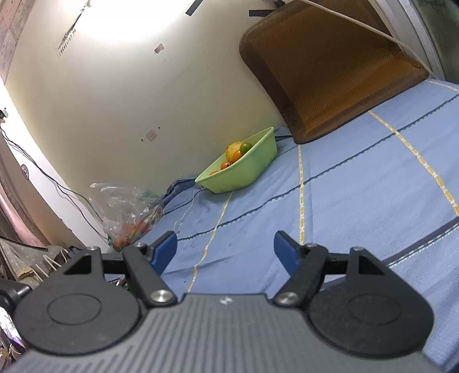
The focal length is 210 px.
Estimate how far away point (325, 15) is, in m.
0.317
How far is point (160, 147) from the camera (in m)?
0.604
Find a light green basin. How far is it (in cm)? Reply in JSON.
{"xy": [244, 172], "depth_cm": 38.0}
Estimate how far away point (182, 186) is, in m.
0.642
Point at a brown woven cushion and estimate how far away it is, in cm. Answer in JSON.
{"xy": [330, 66], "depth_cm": 38.1}
